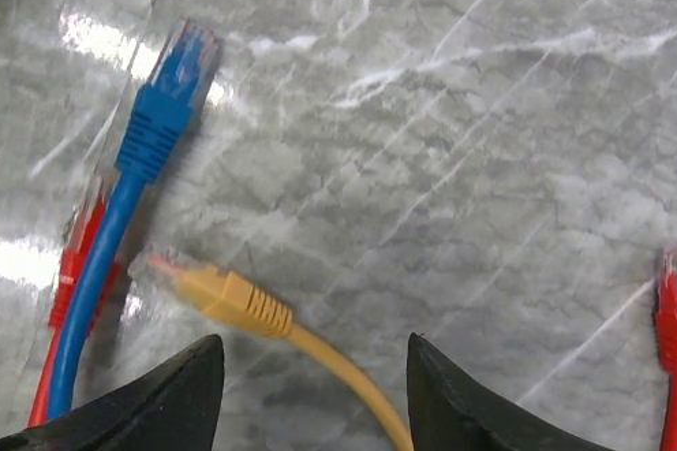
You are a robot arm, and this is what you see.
From the camera's viewpoint, should the red plug seen at (x=68, y=280) be moved left or right to close the sideways gap to the yellow plug seen at (x=227, y=299)? right
Were the photo printed and hung upside down on a wall, which of the yellow plug seen at (x=227, y=299) or the blue plug seen at (x=172, y=89) would be seen nearer the ceiling? the yellow plug
In standard image coordinates, is the x value of the yellow plug seen at (x=227, y=299) less than half the image width? yes
A point further along the ray from the red plug seen at (x=68, y=280) past the blue plug seen at (x=172, y=89) lies on which side of the blue plug seen at (x=172, y=89), left or right? right
Should a centred tool travel away from or towards the right side of the frame to grab the blue plug seen at (x=172, y=89)? away from
